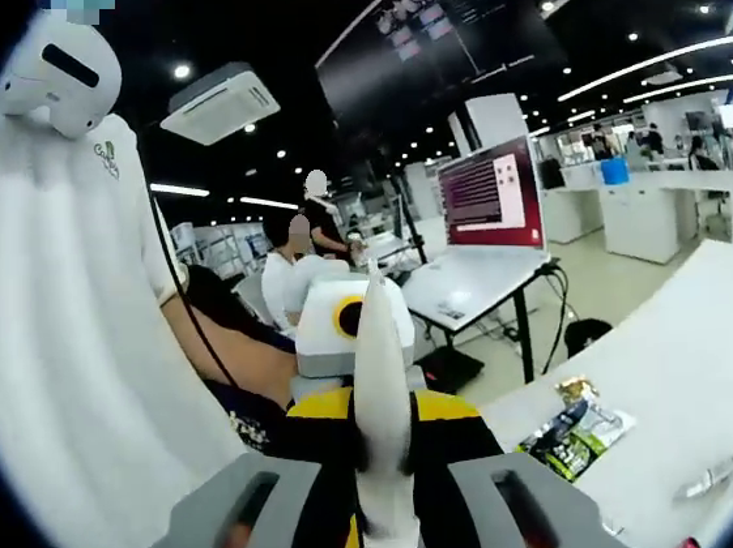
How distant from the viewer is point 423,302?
515 mm

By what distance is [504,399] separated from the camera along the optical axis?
39.4cm

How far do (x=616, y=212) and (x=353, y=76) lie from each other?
2696 mm

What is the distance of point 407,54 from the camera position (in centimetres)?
44.3

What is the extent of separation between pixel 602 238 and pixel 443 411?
12.463 ft

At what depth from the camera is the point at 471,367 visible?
151.2 cm

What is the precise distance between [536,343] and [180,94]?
3.383 m

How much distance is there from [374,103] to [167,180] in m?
4.521

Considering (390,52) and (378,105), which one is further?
(378,105)

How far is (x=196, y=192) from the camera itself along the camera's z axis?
4076 millimetres

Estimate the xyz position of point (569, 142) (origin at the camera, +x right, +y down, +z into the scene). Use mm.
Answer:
(3668, -2419, 3632)

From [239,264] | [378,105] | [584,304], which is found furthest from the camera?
[239,264]

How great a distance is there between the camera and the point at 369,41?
1.591 feet

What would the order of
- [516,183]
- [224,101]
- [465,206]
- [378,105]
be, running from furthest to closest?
1. [224,101]
2. [465,206]
3. [378,105]
4. [516,183]

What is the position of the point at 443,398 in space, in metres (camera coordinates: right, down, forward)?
(0.028, 0.046, 0.092)

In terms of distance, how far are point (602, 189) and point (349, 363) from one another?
2.991 metres

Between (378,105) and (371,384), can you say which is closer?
(371,384)

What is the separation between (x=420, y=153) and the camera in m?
4.673

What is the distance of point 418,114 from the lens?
0.509 metres

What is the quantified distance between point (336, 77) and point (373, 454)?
81.3 centimetres

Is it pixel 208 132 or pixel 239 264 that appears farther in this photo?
pixel 239 264

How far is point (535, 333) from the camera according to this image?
63.61 inches

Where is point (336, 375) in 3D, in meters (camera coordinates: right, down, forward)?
(-0.019, 0.064, 0.166)
